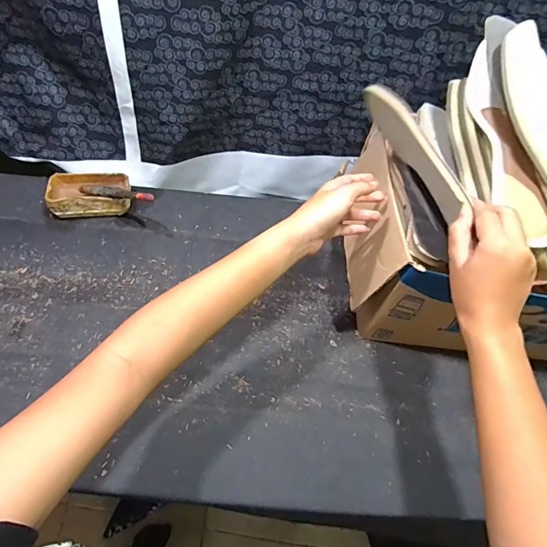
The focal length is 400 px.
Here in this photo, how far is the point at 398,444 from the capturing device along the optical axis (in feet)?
1.70

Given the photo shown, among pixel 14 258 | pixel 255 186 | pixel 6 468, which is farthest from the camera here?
pixel 255 186

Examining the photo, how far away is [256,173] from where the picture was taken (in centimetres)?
85.7

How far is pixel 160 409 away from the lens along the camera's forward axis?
48.5 centimetres

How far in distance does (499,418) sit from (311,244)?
0.691ft

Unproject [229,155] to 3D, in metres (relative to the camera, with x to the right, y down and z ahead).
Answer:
(-0.097, -0.244, 0.814)

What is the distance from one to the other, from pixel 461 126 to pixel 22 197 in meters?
0.65

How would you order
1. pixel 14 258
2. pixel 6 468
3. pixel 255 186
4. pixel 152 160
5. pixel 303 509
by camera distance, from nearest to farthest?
pixel 6 468
pixel 303 509
pixel 14 258
pixel 152 160
pixel 255 186

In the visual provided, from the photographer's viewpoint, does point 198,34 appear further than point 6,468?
Yes

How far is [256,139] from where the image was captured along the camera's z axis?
0.80 m

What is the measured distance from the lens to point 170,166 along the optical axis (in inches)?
30.55

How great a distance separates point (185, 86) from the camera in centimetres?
66.0

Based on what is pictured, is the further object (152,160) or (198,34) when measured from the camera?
(152,160)

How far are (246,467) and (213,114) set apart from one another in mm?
581

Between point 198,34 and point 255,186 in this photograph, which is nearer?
point 198,34

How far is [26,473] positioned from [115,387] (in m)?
0.09

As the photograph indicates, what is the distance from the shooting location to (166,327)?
1.126 feet

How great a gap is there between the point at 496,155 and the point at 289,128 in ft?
1.34

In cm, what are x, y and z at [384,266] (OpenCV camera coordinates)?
(12.4, -0.9, 48.9)

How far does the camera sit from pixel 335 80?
712 millimetres

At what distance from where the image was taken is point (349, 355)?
1.866 feet

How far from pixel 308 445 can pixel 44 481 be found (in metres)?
0.33

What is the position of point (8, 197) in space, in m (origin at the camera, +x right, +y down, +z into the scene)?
(-0.444, -0.128, 0.612)
